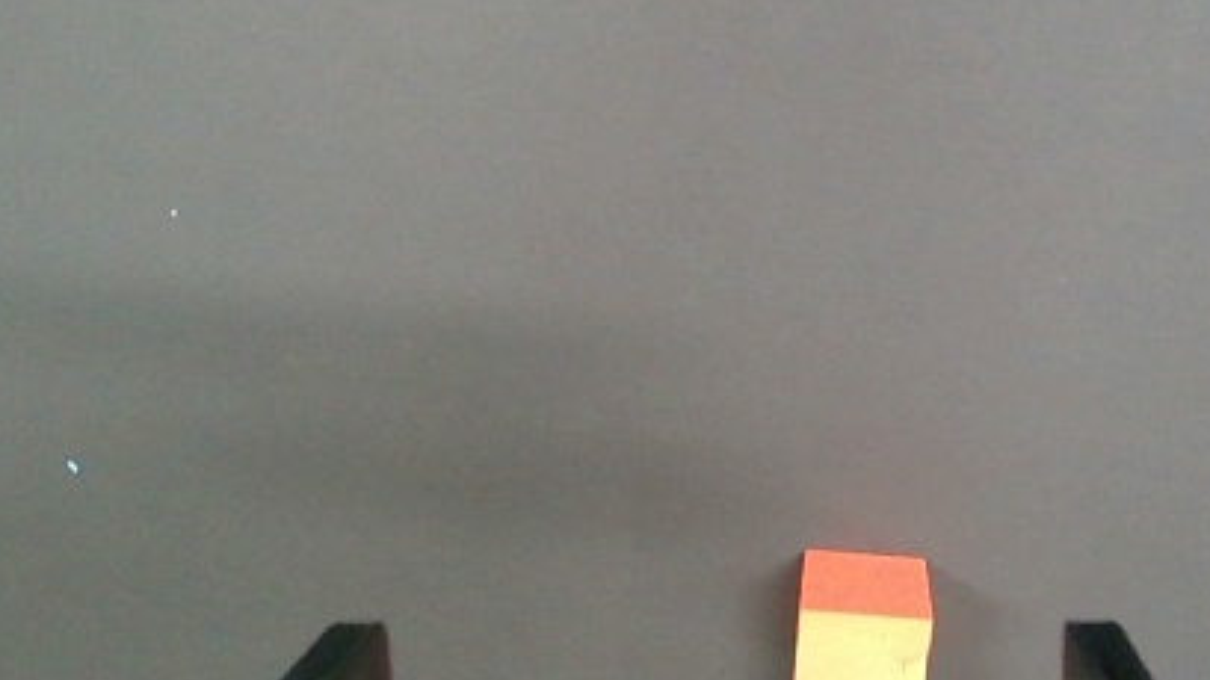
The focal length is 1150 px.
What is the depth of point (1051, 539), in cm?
56.5
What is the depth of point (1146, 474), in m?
0.56
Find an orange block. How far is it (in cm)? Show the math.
Pixel: (862, 675)
Endpoints: (799, 640), (926, 651)
Span in the image = sqrt((926 - 799)**2 + (651 - 640)**2) = 127 px
Actual span ~ 5.7 cm
Depth = focal length * actual span / span in the image = 1150 * 5.7 / 127 = 51.6 cm
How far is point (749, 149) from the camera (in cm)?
53.4
